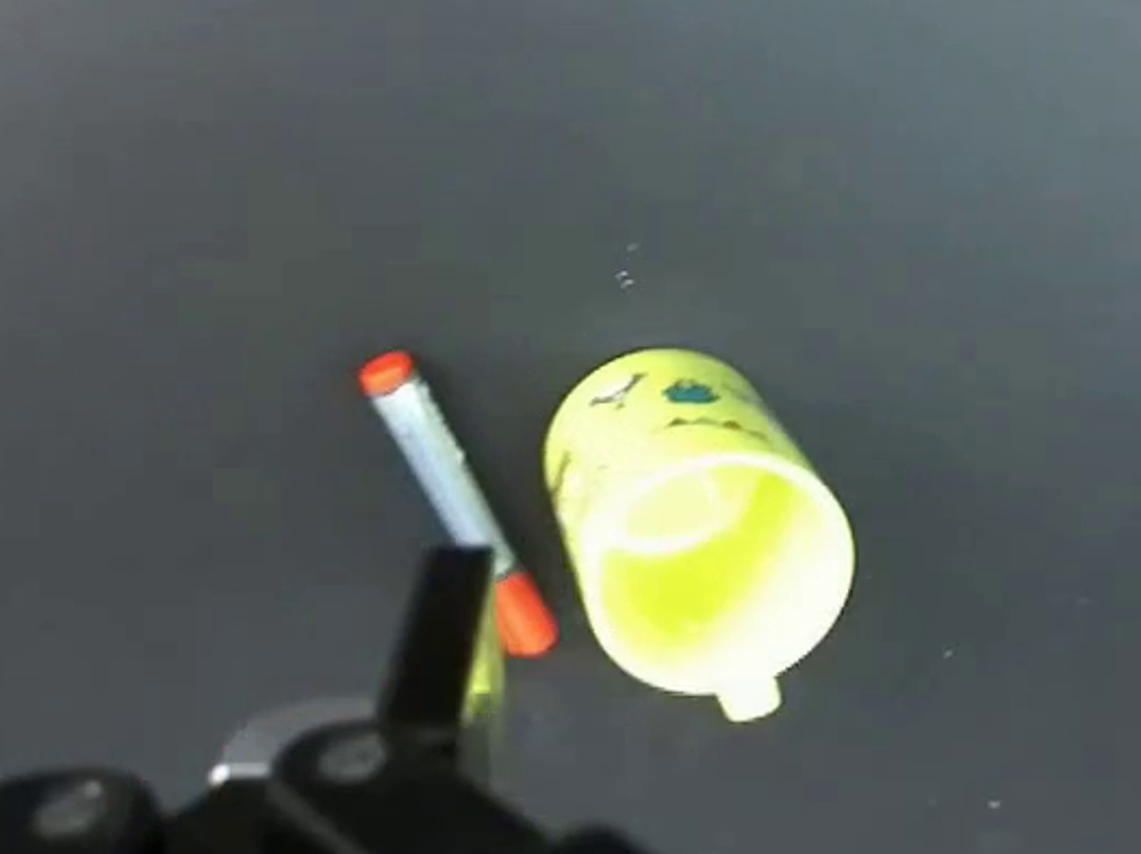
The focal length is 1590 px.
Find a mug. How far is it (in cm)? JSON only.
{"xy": [738, 568], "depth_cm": 56.2}
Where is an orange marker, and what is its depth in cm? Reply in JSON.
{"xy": [447, 471], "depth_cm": 55.6}
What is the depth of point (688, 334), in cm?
57.2
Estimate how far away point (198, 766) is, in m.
0.603
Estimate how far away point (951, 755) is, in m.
0.675
